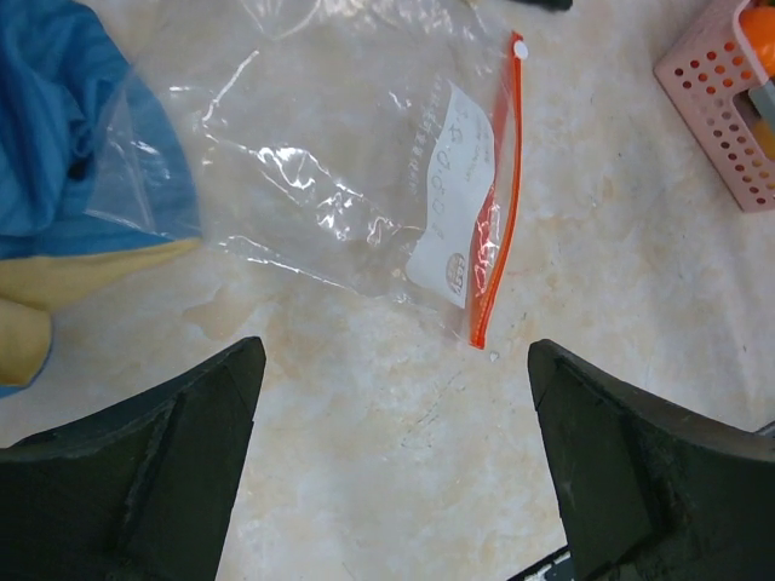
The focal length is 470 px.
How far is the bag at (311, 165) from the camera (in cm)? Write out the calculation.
True span ≈ 24.7 cm
Opposite edges: (188, 159), (518, 176)
Span in the image = √((518 - 188)² + (176 - 159)²) = 330 px
Depth = focal length × true span / span in the image = 470 × 24.7 / 330 = 35.2 cm
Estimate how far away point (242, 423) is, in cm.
13.1
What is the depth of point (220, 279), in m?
0.288
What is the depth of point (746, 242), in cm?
50.3
